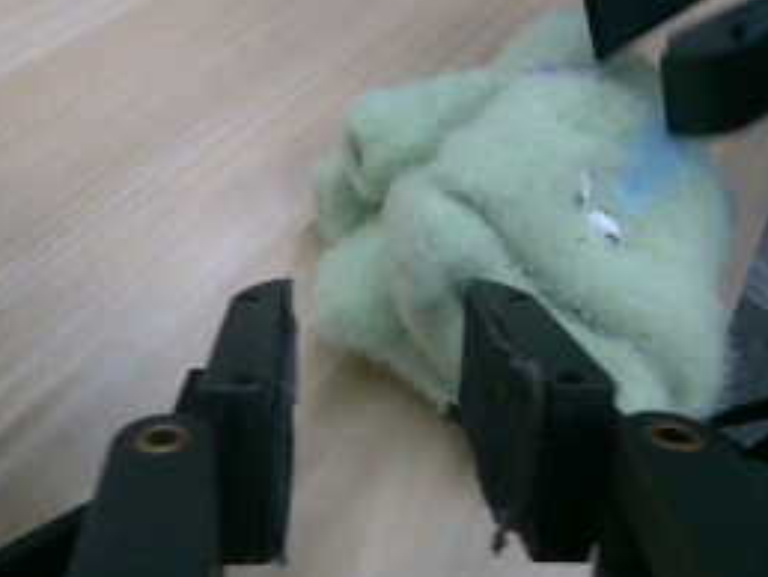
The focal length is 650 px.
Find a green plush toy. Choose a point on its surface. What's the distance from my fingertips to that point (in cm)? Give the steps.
Where the fingertips would meet: at (385, 328), depth ≈ 11.4 cm
Green plush toy: at (513, 176), depth ≈ 12.1 cm
Ahead = object depth − fingertip depth = 12.1 − 11.4 = 0.7 cm
Right of the fingertips ≈ 2.5 cm
Down from the fingertips ≈ -2.8 cm
Distance = √(ahead² + right² + down²) = √(0.7² + 2.5² + (-2.8)²) = 3.8 cm
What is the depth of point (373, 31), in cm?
20.8
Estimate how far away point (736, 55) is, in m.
0.11
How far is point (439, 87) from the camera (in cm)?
14.5
